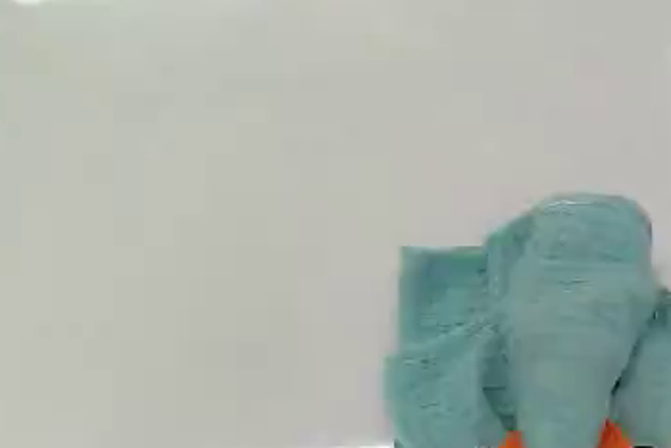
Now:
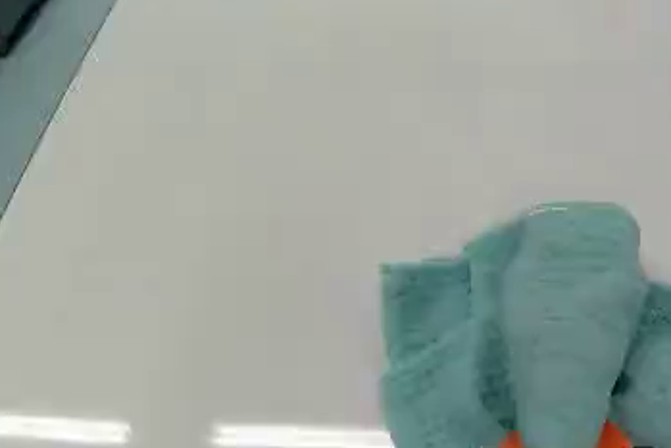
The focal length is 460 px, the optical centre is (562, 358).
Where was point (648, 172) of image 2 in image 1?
[469, 155]
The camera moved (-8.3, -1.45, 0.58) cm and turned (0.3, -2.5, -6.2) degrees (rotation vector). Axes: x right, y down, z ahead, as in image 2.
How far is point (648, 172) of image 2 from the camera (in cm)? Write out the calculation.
Same point in image 1: (469, 155)
Lens distortion: small
Corrected for the turn = (469, 155) rotated by (-0.3, 2.5, 6.2) degrees = (512, 152)
Shift in x = 512 - 648 = -136 px
Pixels from centre = 512 - 562 = -50 px
Depth = (focal length * move right - pixels from centre * move ahead) / shift = (460 * (-8.3) - (-50) * 0.58) / (-136) = (-3818 - (-29)) / (-136) = -3789 / (-136) = 27.9 cm
